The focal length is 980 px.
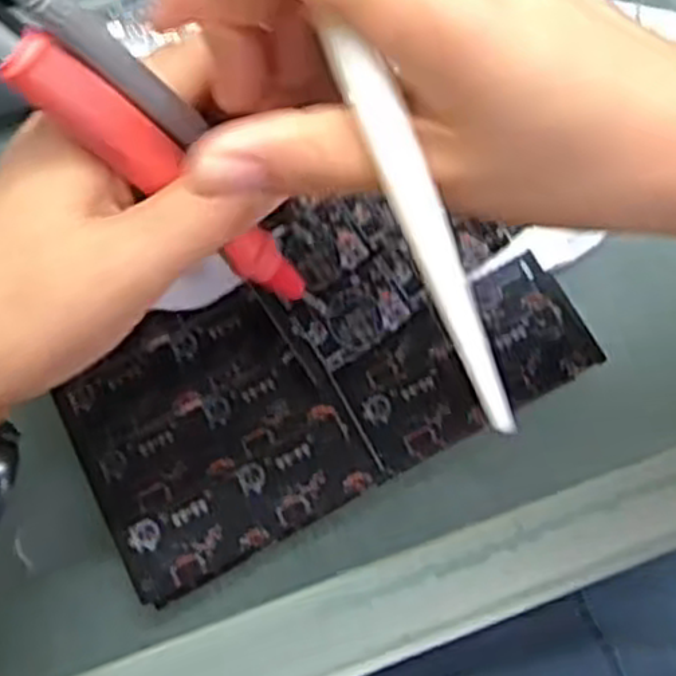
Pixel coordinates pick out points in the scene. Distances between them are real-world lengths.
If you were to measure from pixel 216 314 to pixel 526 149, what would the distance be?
0.147m

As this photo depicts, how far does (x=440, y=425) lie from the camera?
0.334 m

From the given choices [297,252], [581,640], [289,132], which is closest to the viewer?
[289,132]

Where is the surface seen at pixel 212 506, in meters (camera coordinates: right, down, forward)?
(-0.040, 0.052, 0.318)

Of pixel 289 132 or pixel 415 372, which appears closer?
pixel 289 132

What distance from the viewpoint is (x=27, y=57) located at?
0.216 meters

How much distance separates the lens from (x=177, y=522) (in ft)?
1.034

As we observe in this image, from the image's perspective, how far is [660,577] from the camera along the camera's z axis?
0.589m

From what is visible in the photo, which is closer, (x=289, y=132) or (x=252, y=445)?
(x=289, y=132)

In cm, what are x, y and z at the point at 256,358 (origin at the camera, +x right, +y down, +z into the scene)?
(-2.8, 0.6, 33.0)

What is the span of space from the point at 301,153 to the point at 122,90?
0.177 ft

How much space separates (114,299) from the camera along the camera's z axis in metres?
0.234

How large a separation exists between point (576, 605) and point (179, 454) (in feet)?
1.091

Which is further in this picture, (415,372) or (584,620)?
(584,620)

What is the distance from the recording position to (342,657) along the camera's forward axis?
0.329 meters

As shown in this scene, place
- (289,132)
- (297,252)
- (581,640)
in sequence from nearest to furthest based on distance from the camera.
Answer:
(289,132) < (297,252) < (581,640)

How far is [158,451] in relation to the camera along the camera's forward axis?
31.9 centimetres

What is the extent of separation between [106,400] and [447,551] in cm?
12.3

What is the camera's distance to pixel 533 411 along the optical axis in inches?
13.53

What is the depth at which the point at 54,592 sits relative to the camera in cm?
31.5

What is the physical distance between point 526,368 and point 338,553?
0.287 ft

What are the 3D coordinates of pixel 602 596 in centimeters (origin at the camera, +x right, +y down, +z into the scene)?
(14.4, 13.9, 58.2)
